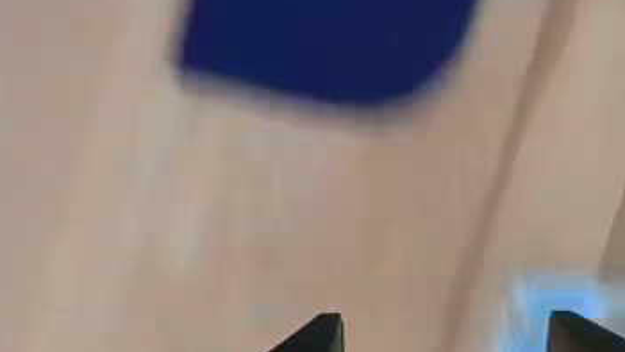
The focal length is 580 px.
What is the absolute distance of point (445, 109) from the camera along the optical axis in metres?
0.200

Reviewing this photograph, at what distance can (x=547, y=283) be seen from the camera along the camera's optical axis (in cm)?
19.4

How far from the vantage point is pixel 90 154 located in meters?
0.211

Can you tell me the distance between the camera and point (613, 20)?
196 millimetres

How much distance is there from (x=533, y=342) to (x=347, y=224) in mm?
78

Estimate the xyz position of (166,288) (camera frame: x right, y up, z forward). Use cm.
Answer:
(-5.0, -4.0, 20.7)

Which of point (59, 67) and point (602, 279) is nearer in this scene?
point (602, 279)

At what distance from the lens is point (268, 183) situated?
205 mm

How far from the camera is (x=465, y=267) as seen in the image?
19.8 cm

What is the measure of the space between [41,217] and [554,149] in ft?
0.590

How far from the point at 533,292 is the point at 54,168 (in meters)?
0.172

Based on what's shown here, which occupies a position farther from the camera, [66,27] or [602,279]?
[66,27]

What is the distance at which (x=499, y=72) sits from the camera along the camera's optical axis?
19.9 centimetres

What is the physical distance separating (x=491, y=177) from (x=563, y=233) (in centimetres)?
3.2

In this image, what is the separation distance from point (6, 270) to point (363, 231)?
0.124 metres

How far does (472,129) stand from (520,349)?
0.080 metres

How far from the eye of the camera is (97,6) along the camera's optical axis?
0.213m

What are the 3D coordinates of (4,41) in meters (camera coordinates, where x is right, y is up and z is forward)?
(-0.103, 0.044, 0.215)

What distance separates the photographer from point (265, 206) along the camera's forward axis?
205 millimetres

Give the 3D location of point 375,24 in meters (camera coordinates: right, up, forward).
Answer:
(0.022, 0.051, 0.202)
